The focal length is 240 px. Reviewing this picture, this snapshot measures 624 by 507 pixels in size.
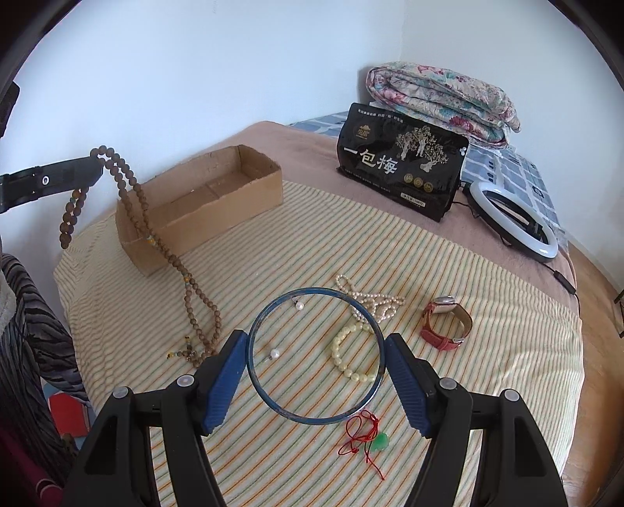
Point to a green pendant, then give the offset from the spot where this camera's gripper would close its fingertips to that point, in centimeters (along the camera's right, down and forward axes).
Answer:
[366,433], offset (4.5, 10.5, 4.2)

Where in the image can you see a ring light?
(514,226)

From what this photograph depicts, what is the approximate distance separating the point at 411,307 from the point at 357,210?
183 millimetres

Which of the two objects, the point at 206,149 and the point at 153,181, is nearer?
the point at 153,181

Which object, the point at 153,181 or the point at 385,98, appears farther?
the point at 385,98

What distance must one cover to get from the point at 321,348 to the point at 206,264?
0.185 metres

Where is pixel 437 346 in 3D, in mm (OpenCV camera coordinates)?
(128, 78, 217)

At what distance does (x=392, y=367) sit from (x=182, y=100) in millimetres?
697

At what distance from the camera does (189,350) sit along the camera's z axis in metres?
0.217

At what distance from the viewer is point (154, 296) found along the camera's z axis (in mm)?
260

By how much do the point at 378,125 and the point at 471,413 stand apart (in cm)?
43.8

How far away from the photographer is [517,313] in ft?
0.776

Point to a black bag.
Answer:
[402, 167]

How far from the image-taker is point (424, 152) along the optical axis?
12.95 inches

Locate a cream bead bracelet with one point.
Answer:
[343, 363]

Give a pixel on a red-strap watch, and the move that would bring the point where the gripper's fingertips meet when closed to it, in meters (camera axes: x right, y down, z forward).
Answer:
[445, 327], offset (0.147, 0.027, 0.107)

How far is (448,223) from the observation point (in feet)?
1.196

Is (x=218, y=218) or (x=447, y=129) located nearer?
(x=218, y=218)

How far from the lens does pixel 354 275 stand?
11.17 inches

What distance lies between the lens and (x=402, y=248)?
313mm

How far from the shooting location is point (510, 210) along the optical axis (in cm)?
41.2

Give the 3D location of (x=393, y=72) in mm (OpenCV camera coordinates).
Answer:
(361, -897, 764)

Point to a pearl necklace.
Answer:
(374, 304)
